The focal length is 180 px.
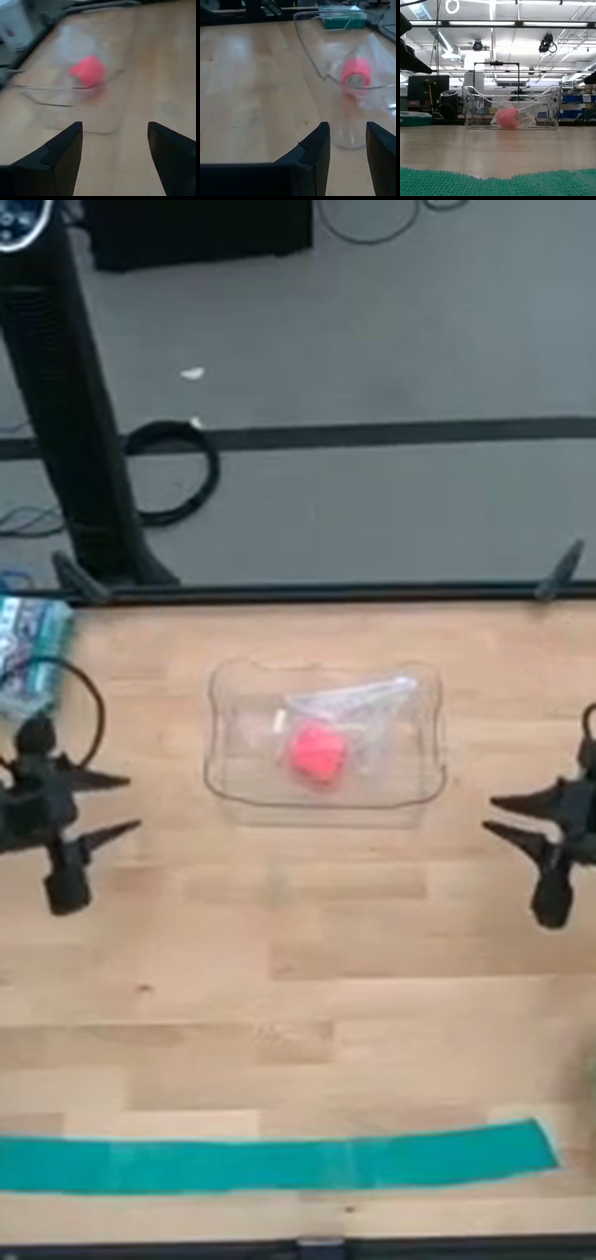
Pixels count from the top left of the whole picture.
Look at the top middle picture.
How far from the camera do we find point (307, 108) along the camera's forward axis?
0.289m

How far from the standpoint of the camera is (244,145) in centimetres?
24.3

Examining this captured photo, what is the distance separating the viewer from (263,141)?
245 millimetres

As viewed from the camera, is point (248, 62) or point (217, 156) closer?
point (217, 156)

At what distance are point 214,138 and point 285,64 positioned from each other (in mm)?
211

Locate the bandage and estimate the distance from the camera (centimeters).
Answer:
[356, 73], 27.8 centimeters

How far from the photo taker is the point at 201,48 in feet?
1.562

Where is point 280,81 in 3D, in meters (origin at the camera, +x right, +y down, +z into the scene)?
(-0.031, -0.031, 0.351)

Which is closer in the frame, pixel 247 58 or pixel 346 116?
pixel 346 116

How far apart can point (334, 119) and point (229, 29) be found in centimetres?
47.1

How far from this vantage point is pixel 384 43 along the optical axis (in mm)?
476

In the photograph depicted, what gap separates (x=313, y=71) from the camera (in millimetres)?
374

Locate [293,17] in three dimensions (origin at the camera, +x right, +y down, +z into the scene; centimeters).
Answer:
(-1.4, -28.7, 64.0)

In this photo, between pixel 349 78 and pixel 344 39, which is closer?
pixel 349 78

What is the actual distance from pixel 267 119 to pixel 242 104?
58 mm

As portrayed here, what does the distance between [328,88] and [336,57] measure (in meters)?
0.128

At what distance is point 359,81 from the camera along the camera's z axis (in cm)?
27.6

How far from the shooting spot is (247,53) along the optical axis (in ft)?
1.482
